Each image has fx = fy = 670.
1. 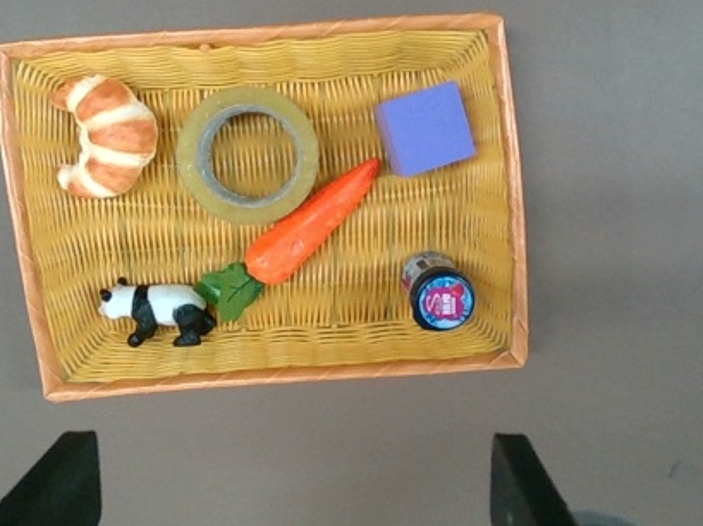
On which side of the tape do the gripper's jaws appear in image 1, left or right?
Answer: right
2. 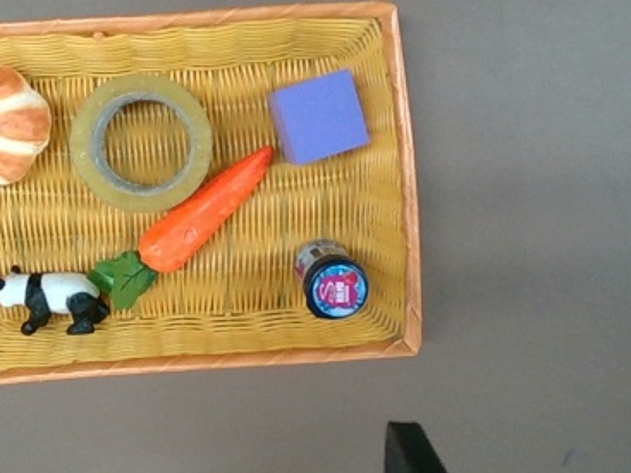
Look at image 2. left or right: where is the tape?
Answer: left
